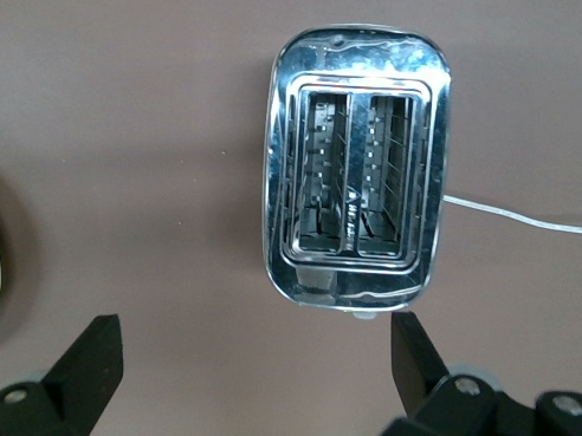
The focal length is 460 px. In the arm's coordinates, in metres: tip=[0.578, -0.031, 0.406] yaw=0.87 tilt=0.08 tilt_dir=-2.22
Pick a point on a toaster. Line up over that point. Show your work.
Toaster: pixel (357, 180)
Spot straight below the gripper: (293, 190)
Gap right in the picture ≈ 0.055 m
Gap up in the picture ≈ 0.010 m
Picture right, in the arm's axes = (cos(yaw), sin(yaw)) = (cos(0.87), sin(0.87)) = (0.645, 0.764)
Picture up, in the arm's axes = (-sin(yaw), cos(yaw)) = (-0.764, 0.645)
Move = gap right * picture right + gap up * picture up = 0.055 * (0.645, 0.764) + 0.010 * (-0.764, 0.645) = (0.028, 0.048) m
New position = tip + move = (0.578, -0.031) + (0.028, 0.048) = (0.606, 0.017) m
Length of the move = sqrt(0.028^2 + 0.048^2) = 0.056 m
Lined up before the move (within 0.02 m)? 0.056 >= 0.02, so no
